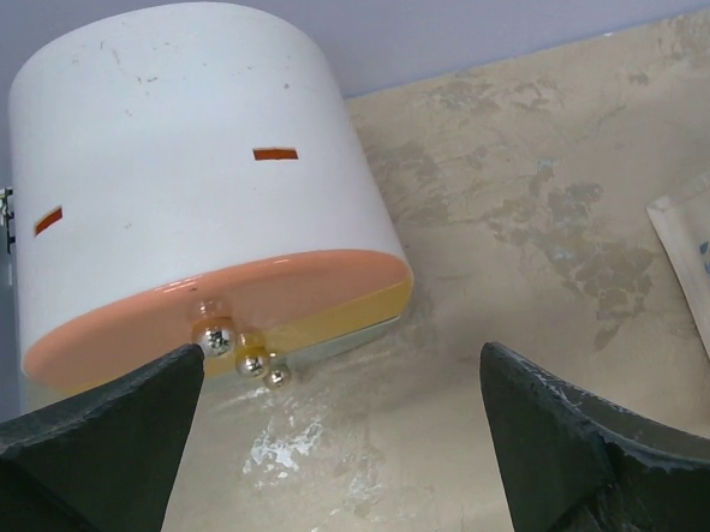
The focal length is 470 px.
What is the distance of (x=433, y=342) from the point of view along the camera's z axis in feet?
1.438

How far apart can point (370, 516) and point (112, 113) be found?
1.174ft

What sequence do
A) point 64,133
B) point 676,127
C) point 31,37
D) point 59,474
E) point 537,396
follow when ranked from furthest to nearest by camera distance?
1. point 676,127
2. point 31,37
3. point 64,133
4. point 537,396
5. point 59,474

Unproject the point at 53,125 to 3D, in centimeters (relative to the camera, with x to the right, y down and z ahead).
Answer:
(-15.4, -7.2, 24.1)

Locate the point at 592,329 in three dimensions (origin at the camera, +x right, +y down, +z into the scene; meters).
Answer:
(0.225, 0.060, 0.434)

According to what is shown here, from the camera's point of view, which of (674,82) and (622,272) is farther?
(674,82)

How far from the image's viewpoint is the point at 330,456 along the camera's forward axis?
0.411m

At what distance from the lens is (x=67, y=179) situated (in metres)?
0.227

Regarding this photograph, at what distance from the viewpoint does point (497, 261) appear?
460 mm

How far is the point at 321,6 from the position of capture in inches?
16.51

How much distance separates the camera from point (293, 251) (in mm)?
211

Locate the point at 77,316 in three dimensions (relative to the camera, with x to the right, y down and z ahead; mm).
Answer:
(-121, 22, 204)

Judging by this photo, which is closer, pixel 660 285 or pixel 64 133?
pixel 64 133

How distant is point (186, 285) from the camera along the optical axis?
0.201 meters

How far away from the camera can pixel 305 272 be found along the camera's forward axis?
0.221 meters

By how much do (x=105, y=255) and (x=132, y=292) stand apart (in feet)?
0.079

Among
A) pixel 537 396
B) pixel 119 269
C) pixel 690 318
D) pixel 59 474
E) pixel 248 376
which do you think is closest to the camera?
pixel 59 474

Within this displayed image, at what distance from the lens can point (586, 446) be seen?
0.078 meters

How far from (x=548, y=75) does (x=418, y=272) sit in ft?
0.920

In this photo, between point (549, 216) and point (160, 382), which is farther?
point (549, 216)

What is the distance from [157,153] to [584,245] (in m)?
0.402

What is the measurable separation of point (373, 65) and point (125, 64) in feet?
1.018

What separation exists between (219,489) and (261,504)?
1.57 inches
